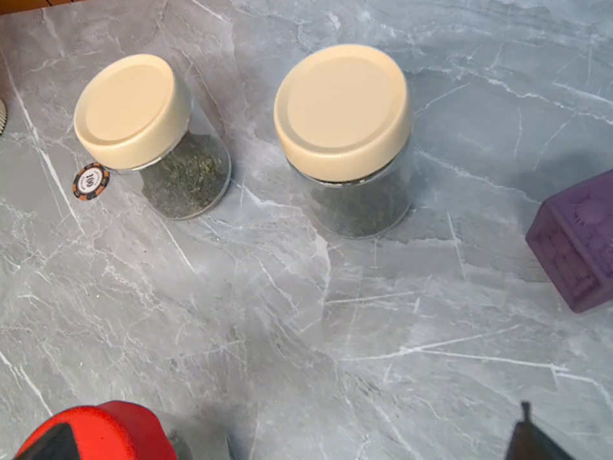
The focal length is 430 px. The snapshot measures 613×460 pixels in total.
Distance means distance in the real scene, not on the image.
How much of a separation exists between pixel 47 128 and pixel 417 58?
0.408m

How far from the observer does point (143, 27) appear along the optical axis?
508 mm

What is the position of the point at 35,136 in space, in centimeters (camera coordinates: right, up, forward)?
(-30.9, 10.0, 47.6)

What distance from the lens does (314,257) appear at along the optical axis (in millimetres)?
344

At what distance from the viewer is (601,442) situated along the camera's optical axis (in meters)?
0.262

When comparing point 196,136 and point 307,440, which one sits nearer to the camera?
point 307,440

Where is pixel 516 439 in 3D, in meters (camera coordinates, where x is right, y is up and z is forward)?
(0.045, -0.042, 0.099)

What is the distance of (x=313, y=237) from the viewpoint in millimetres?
353

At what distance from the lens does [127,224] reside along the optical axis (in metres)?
0.399

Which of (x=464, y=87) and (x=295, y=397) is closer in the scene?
(x=295, y=397)

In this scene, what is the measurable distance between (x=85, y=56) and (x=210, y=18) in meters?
0.165

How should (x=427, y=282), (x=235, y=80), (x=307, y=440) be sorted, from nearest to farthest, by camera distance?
(x=307, y=440) < (x=427, y=282) < (x=235, y=80)

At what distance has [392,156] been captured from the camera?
24.9 centimetres

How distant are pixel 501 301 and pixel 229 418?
0.203 m

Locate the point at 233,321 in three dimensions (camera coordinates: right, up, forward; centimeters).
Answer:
(-5.7, -6.5, 34.0)

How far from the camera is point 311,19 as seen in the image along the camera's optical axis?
0.447 meters

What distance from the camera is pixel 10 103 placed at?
51.1 centimetres

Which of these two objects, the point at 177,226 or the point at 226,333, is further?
the point at 177,226

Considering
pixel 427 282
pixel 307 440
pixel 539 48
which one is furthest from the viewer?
pixel 539 48

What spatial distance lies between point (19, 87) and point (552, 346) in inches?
24.08

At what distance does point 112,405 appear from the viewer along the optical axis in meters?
0.199

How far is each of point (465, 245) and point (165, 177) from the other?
0.742 feet

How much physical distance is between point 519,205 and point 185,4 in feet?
1.406
